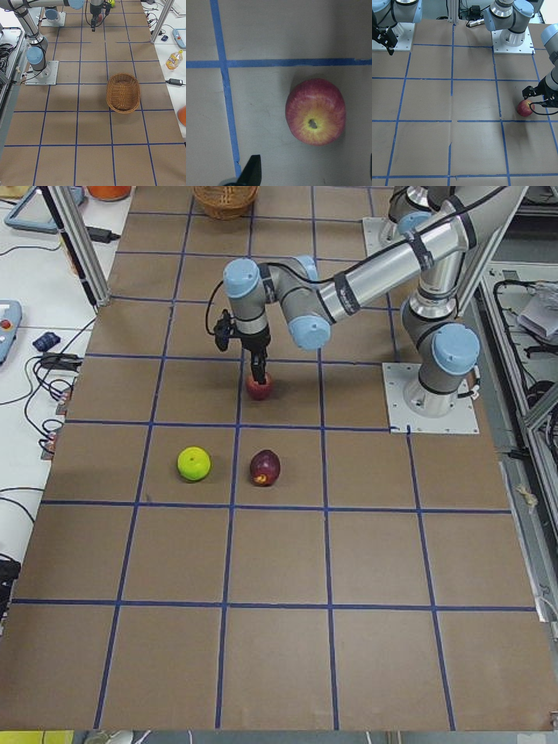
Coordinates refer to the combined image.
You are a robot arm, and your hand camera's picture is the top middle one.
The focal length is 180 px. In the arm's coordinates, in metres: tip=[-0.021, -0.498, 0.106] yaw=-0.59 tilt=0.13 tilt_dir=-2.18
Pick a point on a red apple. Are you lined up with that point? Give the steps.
Red apple: at (315, 111)
Spot straight below the gripper: (311, 135)
Offset right in the picture ≈ 0.004 m
Offset up in the picture ≈ 0.029 m
Picture right, in the arm's axes = (cos(yaw), sin(yaw)) = (cos(-0.59), sin(-0.59)) = (0.831, -0.556)
Picture up, in the arm's axes = (-sin(yaw), cos(yaw)) = (0.556, 0.831)
Move = offset right × picture right + offset up × picture up = 0.004 × (0.831, -0.556) + 0.029 × (0.556, 0.831) = (0.019, 0.022) m
Target = tip + move = (-0.021, -0.498) + (0.019, 0.022) = (-0.002, -0.476) m
Length of the move = √(0.019² + 0.022²) = 0.029 m
Lined up (within 0.02 m)? 0.029 ≥ 0.02, so no
